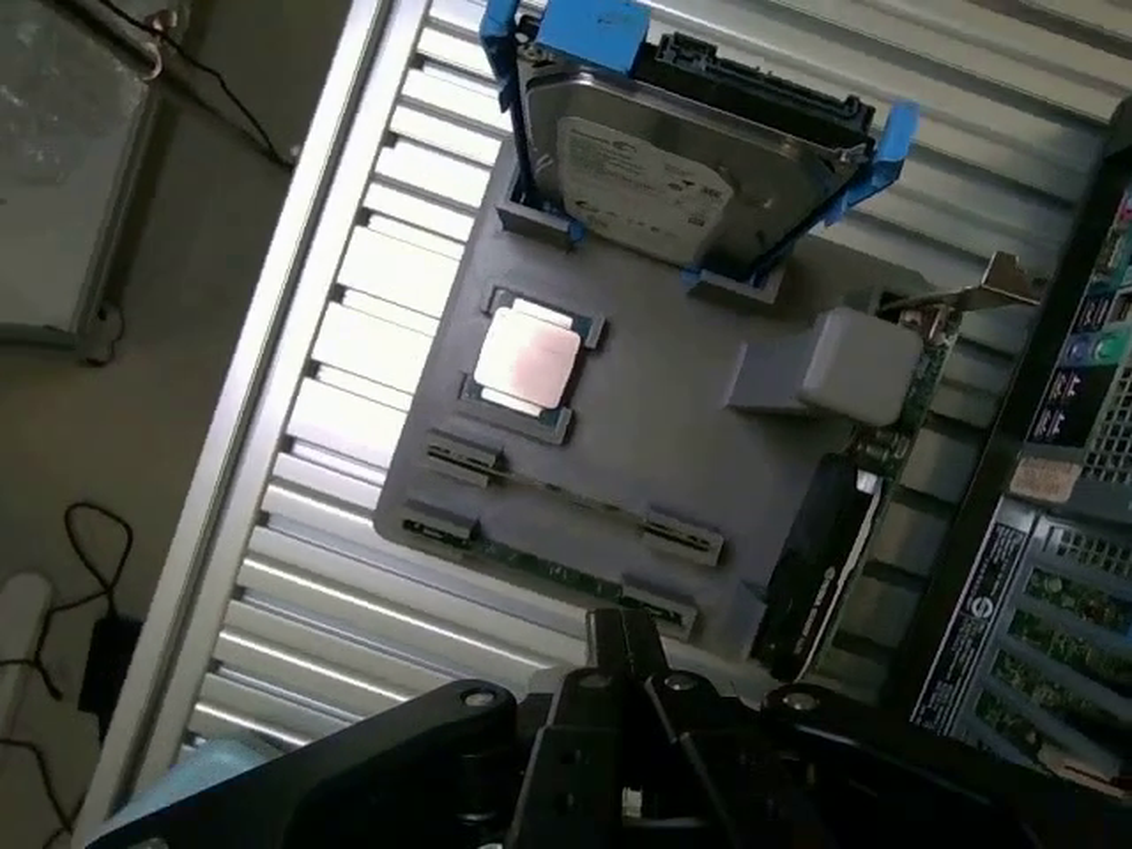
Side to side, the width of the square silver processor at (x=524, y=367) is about 4.2 centimetres.
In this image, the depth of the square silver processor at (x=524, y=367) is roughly 32.2 centimetres.
